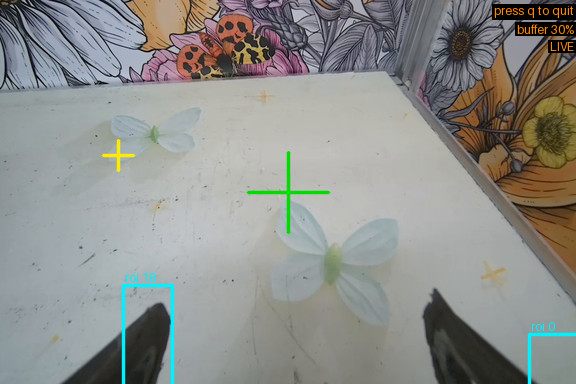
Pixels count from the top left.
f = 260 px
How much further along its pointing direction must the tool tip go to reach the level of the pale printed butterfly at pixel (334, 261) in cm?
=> The forward offset of the pale printed butterfly at pixel (334, 261) from the gripper's fingertips along the gripper's pointing direction is 8.8 cm.
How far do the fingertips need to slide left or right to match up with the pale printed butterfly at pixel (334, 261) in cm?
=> To line the gripper up with the pale printed butterfly at pixel (334, 261), it needs to move 3.1 cm right.
